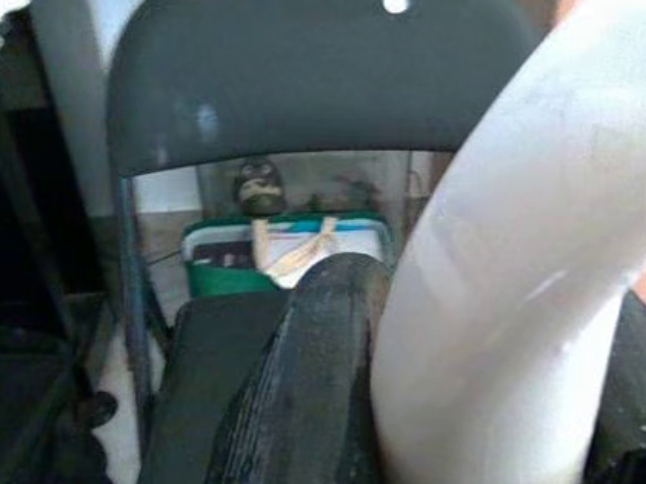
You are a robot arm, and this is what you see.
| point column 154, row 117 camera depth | 582 mm |
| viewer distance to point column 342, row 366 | 62 mm |
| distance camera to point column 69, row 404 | 860 mm |
